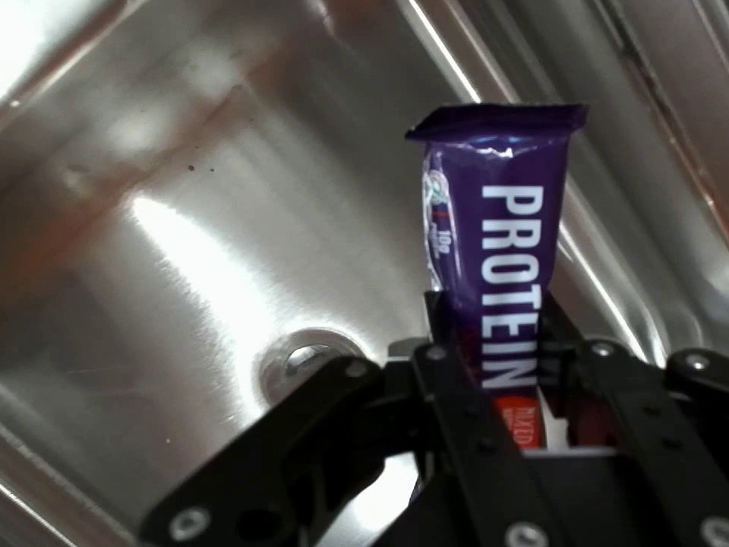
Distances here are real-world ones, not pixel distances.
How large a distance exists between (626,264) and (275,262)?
0.176 m

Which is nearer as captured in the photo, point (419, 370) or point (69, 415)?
point (419, 370)

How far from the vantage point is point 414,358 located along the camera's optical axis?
0.127 metres

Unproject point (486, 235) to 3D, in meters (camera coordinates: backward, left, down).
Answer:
(-0.136, -0.030, -0.009)

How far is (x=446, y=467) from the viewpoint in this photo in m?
0.091

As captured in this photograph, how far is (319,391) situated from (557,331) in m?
0.063

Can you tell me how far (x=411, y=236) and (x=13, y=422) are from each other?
242 mm

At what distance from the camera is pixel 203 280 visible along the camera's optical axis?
28.4cm

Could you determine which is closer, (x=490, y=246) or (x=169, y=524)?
(x=169, y=524)

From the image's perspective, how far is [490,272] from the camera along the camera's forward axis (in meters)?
0.140

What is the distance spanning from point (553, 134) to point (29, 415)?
0.314m

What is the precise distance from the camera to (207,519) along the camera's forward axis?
3.27 inches

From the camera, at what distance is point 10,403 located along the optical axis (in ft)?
1.019

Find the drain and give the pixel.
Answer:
(310, 358)

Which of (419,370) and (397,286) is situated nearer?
(419,370)

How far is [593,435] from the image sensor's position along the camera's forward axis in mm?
109

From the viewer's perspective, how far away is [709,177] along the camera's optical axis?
21.1cm

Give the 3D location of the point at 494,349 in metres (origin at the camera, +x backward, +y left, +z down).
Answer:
(-0.147, -0.035, 0.020)
